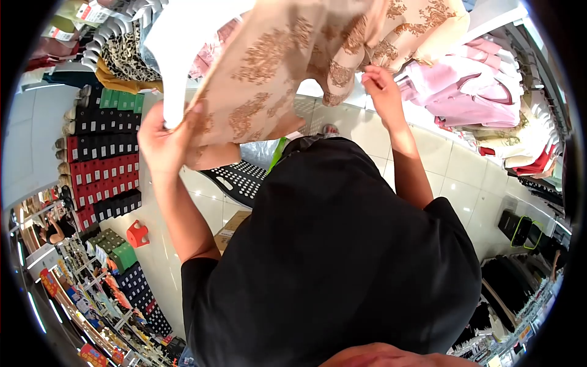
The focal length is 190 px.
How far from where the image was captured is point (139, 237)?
1712mm

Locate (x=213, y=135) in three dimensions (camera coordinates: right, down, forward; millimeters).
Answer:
(-128, -73, 287)

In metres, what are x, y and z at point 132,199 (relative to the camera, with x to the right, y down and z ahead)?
(-1.754, 0.216, 1.525)

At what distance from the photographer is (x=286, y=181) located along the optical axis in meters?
0.298

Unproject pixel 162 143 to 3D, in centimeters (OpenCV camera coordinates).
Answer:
(-16.0, -4.6, 19.1)

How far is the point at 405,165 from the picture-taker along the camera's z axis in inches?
13.11

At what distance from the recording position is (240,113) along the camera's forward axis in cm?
33.9

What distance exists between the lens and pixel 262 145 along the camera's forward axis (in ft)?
4.153

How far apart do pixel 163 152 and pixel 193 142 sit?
62 mm

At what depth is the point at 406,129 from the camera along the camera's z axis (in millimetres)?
305

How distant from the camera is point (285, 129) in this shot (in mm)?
635

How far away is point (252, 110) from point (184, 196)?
21.8cm

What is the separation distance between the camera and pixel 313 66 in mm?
464

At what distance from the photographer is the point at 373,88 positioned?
310mm
